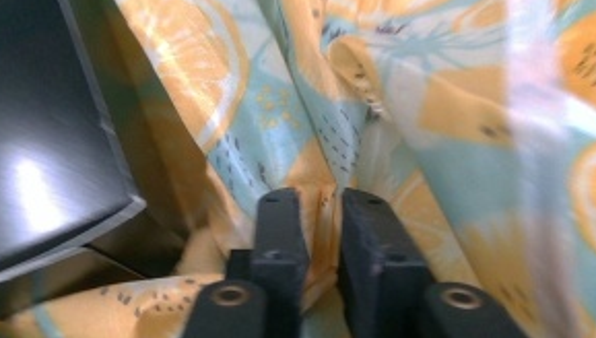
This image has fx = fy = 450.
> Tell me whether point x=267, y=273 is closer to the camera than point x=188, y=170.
yes
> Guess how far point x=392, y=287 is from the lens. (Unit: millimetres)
73 mm
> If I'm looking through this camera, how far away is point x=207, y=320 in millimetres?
61 mm
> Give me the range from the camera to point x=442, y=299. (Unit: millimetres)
67 mm
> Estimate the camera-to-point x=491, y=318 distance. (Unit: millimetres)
63 mm
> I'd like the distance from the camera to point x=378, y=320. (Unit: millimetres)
73 mm
